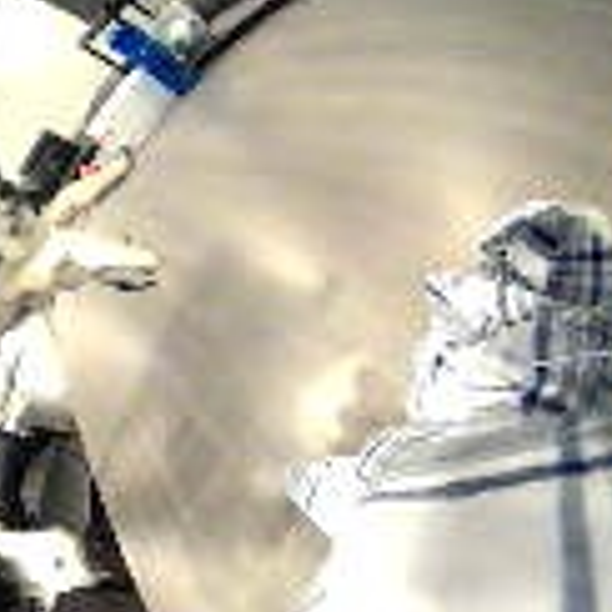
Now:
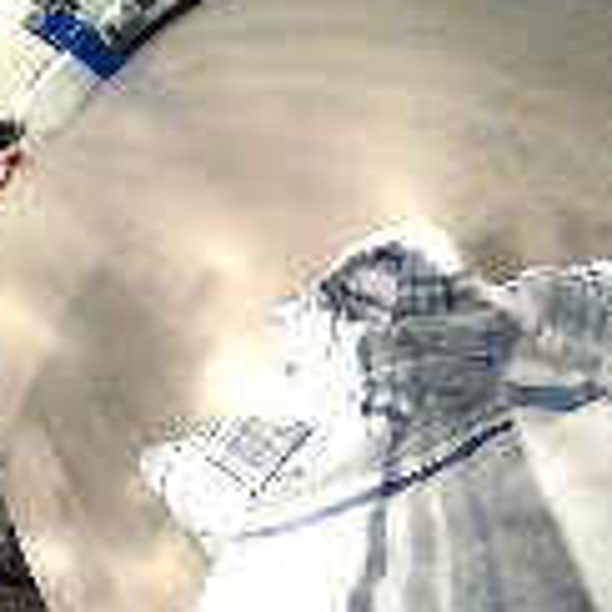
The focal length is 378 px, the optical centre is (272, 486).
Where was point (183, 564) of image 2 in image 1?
[306, 568]
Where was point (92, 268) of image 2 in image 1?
[191, 276]
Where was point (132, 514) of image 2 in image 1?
[249, 514]
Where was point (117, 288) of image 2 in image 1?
[217, 295]
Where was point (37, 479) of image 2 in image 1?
[142, 477]
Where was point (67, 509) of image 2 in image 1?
[173, 508]
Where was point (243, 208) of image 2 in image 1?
[340, 217]
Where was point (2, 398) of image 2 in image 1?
[96, 405]
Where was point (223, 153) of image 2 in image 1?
[310, 163]
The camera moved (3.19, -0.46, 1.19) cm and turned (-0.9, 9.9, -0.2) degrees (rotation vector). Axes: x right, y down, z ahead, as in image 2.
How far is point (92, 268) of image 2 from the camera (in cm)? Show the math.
Same point in image 1: (191, 276)
Lens distortion: too large to triangulate
Depth by eye ≈ 34.2 cm
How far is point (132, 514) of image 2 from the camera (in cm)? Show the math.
Same point in image 1: (249, 514)
Lens distortion: small
Without the rotation = (249, 514) rotated by (0.9, -9.9, 0.2) degrees = (182, 508)
Shift in x = 182 − 132 = 50 px
Pixels from centre = 182 − 272 = -90 px
Depth = (focal length × move right − pixels from centre × move ahead) ÷ shift = (378 × 3.19 − (-90) × 1.19) ÷ 50 = (1205.82 − (-107.1)) ÷ 50 = 1312.92 ÷ 50 = 26.3 cm
